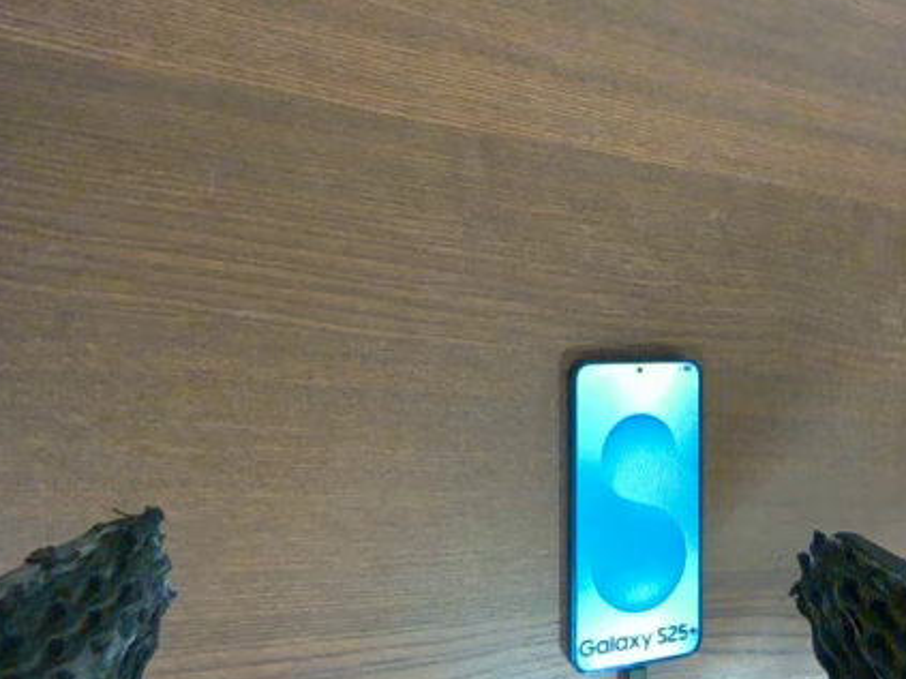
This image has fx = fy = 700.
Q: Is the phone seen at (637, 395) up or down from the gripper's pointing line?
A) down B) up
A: A)
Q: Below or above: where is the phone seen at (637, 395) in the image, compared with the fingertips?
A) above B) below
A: A)
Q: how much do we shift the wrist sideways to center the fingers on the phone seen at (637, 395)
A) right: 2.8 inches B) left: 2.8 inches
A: A)
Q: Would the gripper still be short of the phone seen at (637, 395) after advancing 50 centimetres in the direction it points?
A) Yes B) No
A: B)
